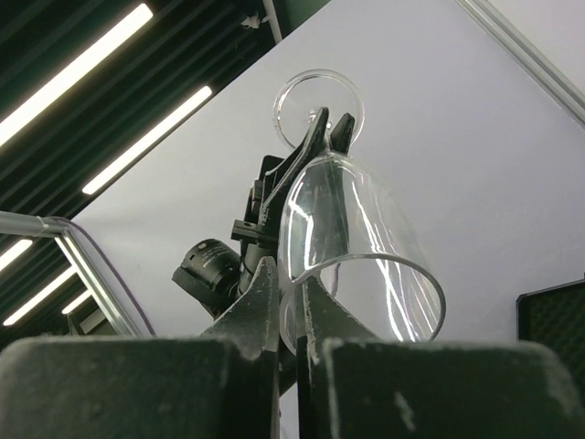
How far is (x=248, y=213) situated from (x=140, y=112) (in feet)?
8.225

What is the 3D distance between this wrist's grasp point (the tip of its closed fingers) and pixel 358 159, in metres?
0.713

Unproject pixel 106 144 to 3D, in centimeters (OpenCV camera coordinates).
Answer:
(-120.3, -48.8, 255.1)

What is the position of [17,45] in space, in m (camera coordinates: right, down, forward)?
(-1.194, -0.758, 1.709)

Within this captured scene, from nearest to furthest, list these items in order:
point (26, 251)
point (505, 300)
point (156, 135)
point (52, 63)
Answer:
point (505, 300) → point (52, 63) → point (156, 135) → point (26, 251)

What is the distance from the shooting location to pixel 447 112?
81.8cm

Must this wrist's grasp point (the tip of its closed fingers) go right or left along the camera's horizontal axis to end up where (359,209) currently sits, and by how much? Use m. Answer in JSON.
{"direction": "right", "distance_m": 0.026}

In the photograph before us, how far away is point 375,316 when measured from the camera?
5.78 inches

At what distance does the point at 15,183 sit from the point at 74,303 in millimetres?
2247

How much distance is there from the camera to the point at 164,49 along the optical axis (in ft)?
7.484

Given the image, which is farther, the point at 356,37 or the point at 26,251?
the point at 26,251

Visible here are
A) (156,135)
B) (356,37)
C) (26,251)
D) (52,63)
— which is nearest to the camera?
(356,37)

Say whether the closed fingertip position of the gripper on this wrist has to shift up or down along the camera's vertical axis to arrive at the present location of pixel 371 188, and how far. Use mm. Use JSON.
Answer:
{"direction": "up", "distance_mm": 30}

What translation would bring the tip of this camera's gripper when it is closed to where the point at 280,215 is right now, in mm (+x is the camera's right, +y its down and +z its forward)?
(-7, -20, 111)

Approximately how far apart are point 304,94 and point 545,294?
63.2cm

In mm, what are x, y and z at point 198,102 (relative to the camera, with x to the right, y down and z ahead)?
(-664, -827, 2804)

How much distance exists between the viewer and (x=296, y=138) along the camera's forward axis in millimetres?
304

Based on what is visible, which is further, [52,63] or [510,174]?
[52,63]

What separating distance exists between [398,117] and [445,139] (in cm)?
10.6

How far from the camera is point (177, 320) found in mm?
852

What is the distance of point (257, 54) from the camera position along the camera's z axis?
9.326 ft

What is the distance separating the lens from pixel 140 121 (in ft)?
8.517

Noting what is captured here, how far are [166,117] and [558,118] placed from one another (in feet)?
8.061

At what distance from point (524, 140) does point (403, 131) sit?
23.9 cm

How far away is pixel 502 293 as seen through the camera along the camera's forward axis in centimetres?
76.8

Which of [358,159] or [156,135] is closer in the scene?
[358,159]

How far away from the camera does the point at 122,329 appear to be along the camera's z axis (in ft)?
2.753
